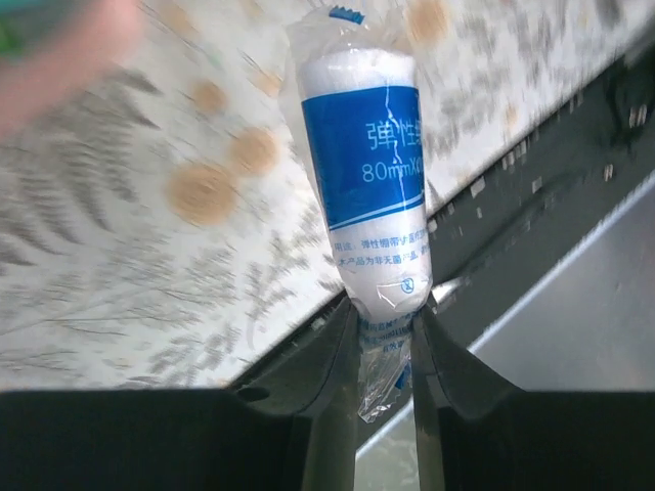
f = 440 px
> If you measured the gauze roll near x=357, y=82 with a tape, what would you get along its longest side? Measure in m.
~0.07 meters
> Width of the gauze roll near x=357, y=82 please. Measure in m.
~0.03 meters
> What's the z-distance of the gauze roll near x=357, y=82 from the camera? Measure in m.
~0.11 meters
